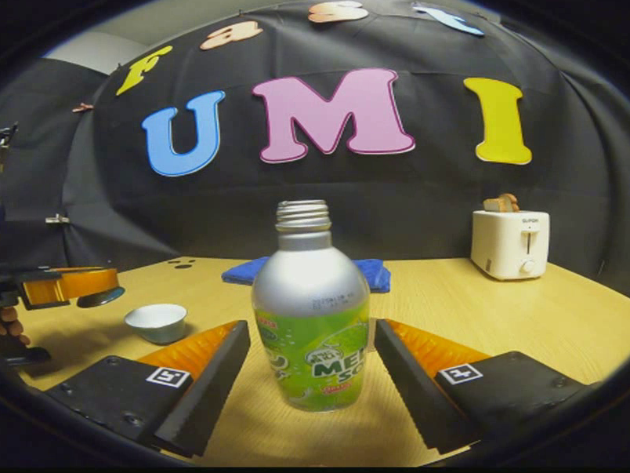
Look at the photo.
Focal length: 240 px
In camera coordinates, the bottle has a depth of 116 millimetres.
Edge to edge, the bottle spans 63 millimetres.
